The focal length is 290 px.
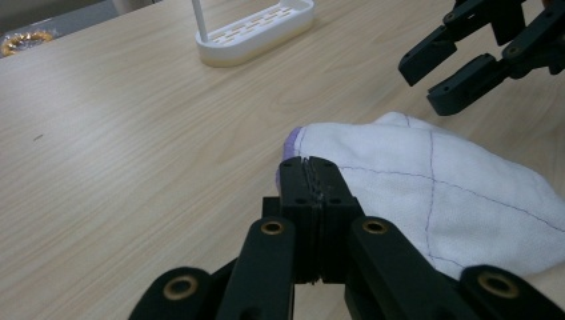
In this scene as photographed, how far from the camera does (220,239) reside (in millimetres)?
185

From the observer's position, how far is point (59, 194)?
21.4 cm

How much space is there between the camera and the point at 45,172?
0.752ft

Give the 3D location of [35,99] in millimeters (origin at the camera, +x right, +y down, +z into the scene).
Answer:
(-258, -63, 300)

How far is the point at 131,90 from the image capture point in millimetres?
304

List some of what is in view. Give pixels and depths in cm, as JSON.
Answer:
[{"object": "cloth", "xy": [432, 180], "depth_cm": 15.7}]

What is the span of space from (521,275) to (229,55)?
0.301m

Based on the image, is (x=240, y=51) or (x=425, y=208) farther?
(x=240, y=51)

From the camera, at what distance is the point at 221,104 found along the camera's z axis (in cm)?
28.0

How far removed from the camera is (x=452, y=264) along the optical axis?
0.134 m

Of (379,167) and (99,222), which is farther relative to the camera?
(99,222)

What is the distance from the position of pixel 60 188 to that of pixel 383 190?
23.1 cm

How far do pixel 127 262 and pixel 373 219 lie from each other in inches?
6.46

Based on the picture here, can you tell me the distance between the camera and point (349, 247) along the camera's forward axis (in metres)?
0.070

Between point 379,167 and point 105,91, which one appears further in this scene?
point 105,91

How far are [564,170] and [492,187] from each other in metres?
0.108

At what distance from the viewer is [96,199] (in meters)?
0.209

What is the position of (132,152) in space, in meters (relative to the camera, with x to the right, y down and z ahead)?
(-0.124, -0.006, 0.241)
